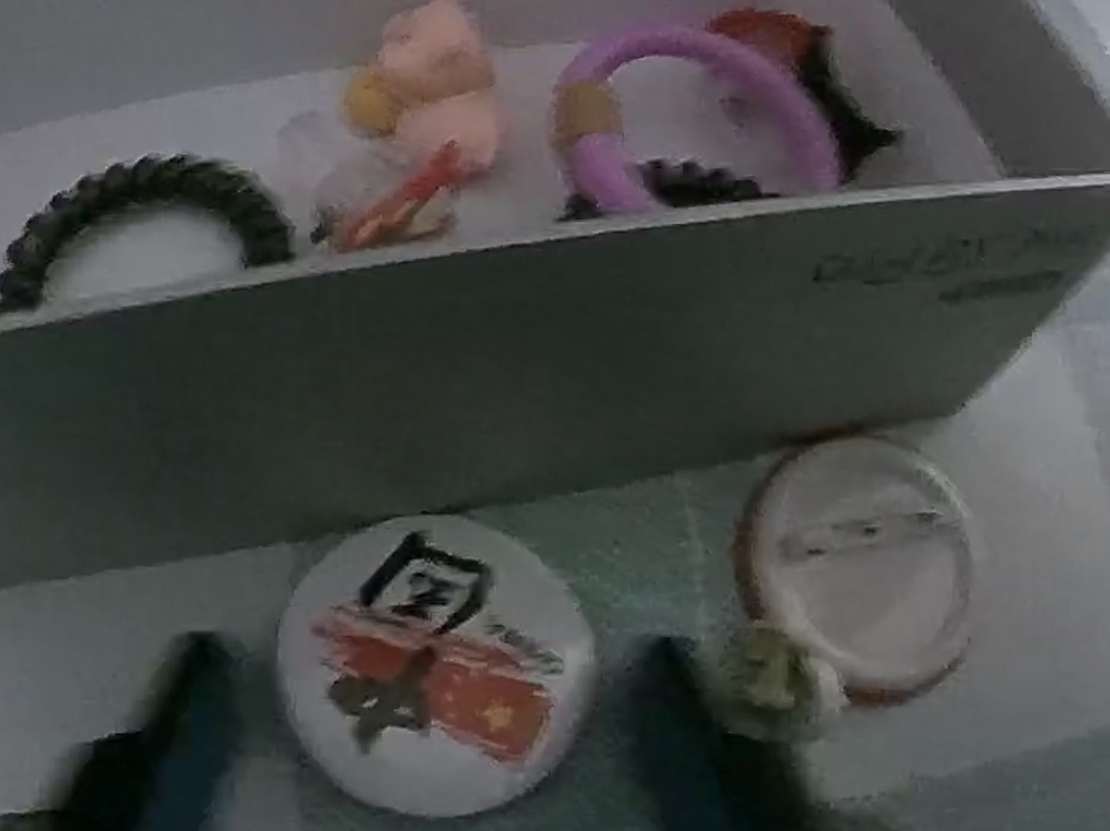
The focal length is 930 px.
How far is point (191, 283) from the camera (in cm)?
7.5
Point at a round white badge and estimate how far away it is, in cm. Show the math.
Pixel: (433, 655)
Opposite edges: (324, 557), (543, 776)
Apparent size = sqrt((543 - 324)**2 + (776 - 557)**2) = 310 px
Physical size ~ 4.1 cm
Depth = focal length * physical size / apparent size = 930 * 4.1 / 310 = 12.3 cm
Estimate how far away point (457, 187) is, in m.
0.15
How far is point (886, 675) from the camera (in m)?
0.12
